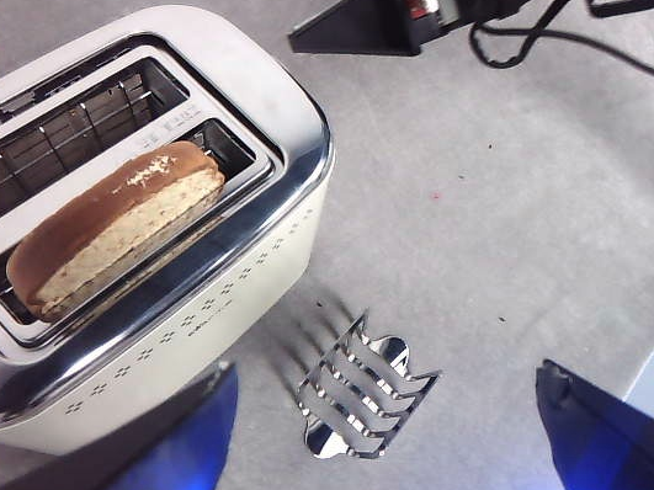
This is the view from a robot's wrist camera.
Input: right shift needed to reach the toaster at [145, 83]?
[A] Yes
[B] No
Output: B
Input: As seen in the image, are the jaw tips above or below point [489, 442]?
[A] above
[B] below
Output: A
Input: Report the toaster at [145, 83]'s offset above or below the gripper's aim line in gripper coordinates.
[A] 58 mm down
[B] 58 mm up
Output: B
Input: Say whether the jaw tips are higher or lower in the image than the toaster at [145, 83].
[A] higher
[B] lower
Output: B
